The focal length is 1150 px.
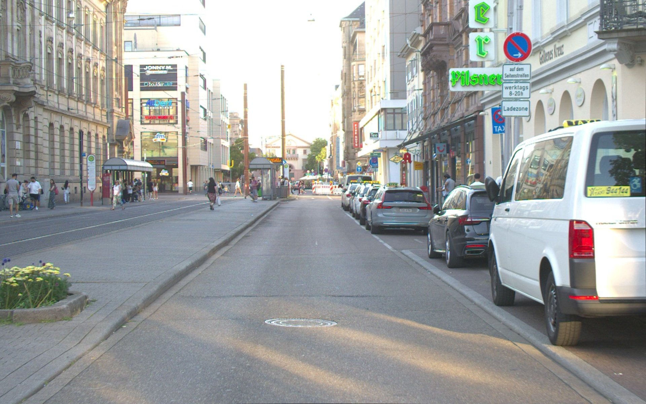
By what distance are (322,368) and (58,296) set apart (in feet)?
15.1

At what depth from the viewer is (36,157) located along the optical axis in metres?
67.6

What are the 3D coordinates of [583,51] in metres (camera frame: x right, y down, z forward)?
(6.74, -3.72, 29.55)

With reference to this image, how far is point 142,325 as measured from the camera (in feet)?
38.9

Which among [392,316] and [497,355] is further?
[392,316]

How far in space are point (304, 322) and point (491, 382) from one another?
3.90 meters

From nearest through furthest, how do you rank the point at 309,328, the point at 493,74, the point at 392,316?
the point at 309,328 < the point at 392,316 < the point at 493,74

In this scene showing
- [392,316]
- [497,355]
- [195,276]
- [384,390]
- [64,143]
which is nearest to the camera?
[384,390]

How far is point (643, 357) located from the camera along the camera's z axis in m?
9.47

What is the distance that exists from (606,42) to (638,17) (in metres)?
1.80

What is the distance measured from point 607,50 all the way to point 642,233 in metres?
19.1

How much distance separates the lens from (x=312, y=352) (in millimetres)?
9843

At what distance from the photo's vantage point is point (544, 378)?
28.1ft

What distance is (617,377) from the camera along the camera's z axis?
27.8 feet

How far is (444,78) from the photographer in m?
62.8

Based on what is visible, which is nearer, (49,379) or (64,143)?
(49,379)

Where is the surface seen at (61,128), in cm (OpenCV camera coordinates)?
(-1762, -464, 7814)

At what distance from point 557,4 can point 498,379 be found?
87.1ft

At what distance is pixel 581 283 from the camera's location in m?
9.53

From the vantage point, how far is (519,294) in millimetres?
13322

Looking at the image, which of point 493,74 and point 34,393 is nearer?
point 34,393

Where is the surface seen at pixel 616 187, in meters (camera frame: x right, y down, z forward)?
(2.40, -0.09, 9.36)

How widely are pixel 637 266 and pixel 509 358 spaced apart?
1.29 metres
